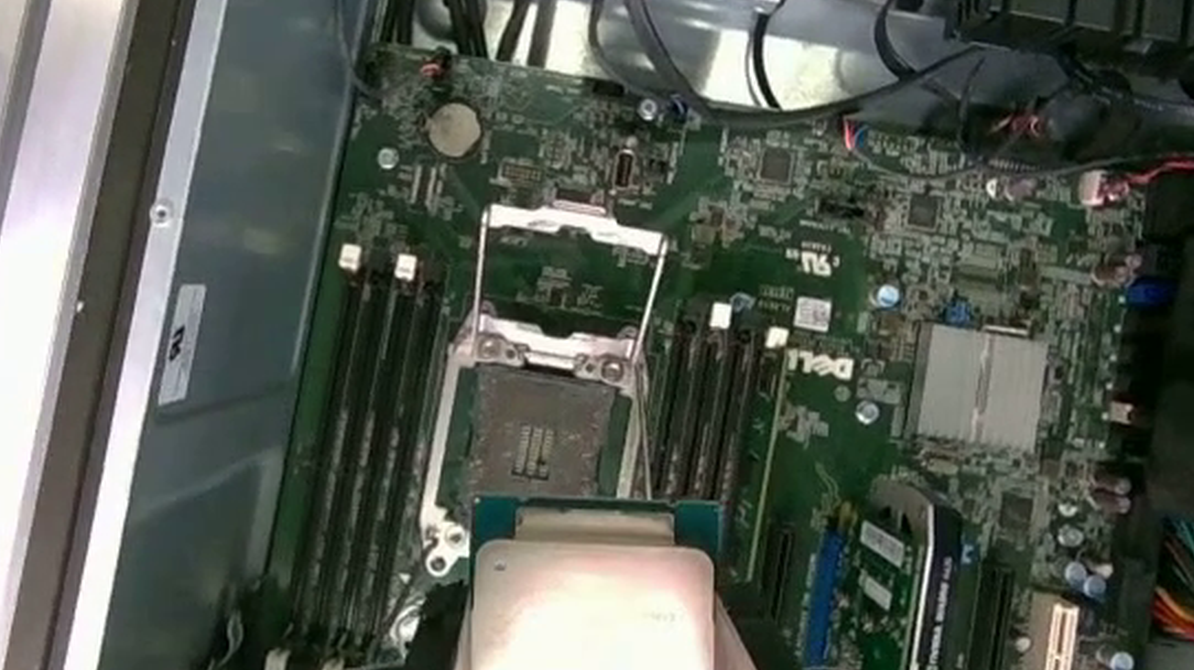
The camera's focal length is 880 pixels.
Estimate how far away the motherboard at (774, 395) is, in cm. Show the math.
Physical size ≈ 30.4 cm
Endpoints: (310, 348), (1114, 430)
Size in pixels = √((1114 − 310)² + (430 − 348)²) = 808 px
Depth = focal length × physical size ÷ size in pixels = 880 × 30.4 ÷ 808 = 33.1 cm
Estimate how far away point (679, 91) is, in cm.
30.0
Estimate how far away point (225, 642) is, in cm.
30.1
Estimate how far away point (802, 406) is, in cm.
32.8
